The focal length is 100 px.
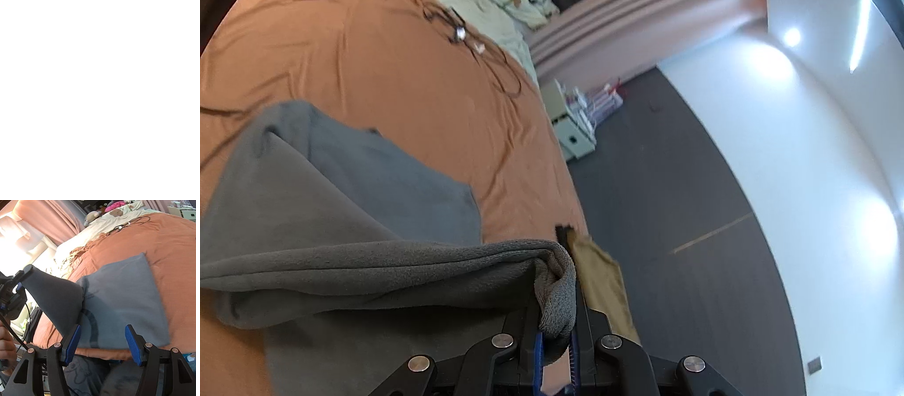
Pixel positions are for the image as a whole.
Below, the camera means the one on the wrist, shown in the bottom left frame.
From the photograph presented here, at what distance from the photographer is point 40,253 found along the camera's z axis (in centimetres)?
138.4

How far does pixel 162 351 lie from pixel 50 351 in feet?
0.325

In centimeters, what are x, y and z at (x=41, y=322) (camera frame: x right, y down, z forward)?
(-36.0, 15.1, 55.5)

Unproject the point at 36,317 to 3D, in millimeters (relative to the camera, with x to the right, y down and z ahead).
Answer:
(-470, 139, 642)

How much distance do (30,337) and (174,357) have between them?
782mm

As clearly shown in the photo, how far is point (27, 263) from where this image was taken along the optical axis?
121.3 cm

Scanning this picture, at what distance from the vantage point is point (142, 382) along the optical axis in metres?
0.040

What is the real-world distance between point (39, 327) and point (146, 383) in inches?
26.08

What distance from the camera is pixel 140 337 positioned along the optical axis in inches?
3.42

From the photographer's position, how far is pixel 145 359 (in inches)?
2.43

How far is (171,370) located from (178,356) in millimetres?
17

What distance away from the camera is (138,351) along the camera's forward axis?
0.229 feet

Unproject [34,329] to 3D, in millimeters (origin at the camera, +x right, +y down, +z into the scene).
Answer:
(-457, 219, 580)

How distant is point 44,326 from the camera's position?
0.500 metres

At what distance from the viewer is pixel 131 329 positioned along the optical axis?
4.04 inches

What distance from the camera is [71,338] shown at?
93 millimetres
